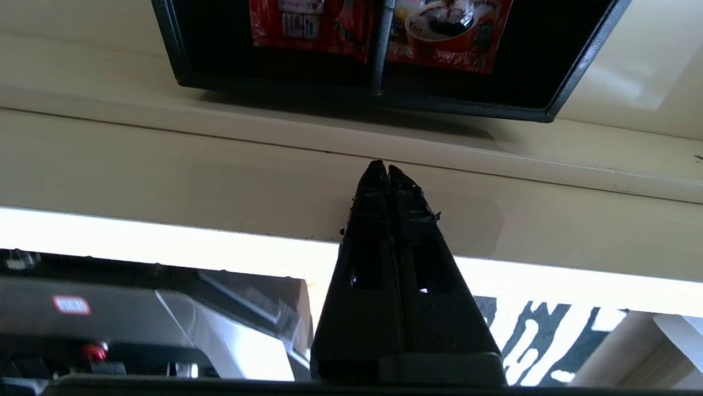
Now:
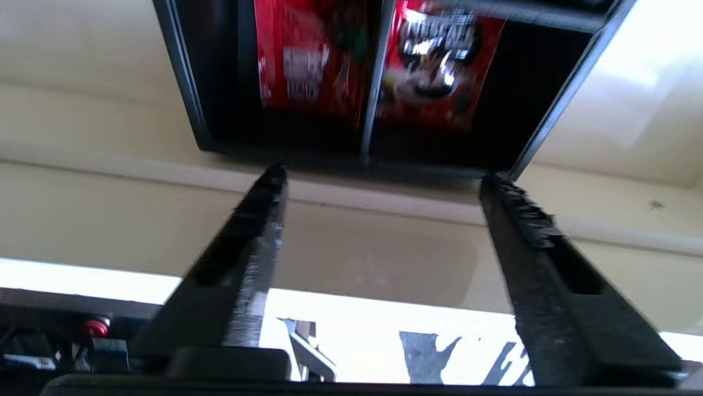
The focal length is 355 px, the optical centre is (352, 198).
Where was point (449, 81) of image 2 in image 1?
[469, 13]
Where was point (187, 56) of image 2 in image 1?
out of view
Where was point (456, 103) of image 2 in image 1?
[476, 41]
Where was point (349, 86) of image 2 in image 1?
[354, 18]
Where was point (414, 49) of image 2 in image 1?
out of view
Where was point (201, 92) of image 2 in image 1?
[180, 19]
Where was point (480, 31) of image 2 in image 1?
out of view
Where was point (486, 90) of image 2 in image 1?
[512, 25]
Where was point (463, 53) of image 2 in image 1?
out of view
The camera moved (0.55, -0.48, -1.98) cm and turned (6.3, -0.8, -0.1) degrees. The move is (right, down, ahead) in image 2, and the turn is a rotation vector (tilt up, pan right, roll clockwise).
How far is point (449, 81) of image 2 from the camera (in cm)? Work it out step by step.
In image 1: (469, 13)
Lens distortion: small
Without the rotation = (469, 13) rotated by (-6.3, 0.8, 0.1) degrees = (469, 60)
Disparity in y = 60 − 81 = -21 px
Pixels from centre = 60 − 198 = -138 px
Depth = (focal length × move down − pixels from centre × move ahead) ÷ disparity = (355 × (-0.48) − (-138) × (-1.98)) ÷ (-21) = (-170.4 − 273.24) ÷ (-21) = -443.64 ÷ (-21) = 21.1 cm
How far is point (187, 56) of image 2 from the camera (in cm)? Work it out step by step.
In image 1: out of view, so can't triangulate
Depth ≈ 14.7 cm
